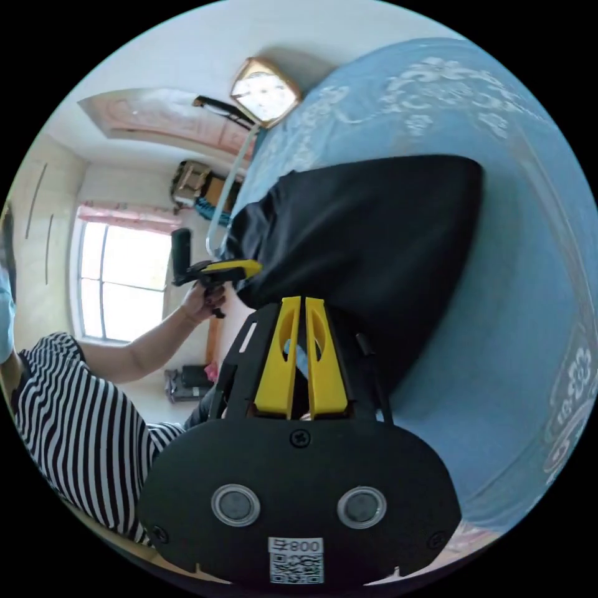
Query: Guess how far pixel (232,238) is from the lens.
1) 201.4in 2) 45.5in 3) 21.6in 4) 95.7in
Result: 3
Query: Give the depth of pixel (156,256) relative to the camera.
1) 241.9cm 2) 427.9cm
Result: 1
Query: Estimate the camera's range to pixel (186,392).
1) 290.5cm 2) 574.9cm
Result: 1
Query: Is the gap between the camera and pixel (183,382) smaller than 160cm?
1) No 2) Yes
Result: 1
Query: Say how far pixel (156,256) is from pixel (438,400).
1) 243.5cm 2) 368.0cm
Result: 2
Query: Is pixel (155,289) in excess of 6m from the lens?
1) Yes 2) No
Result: 2
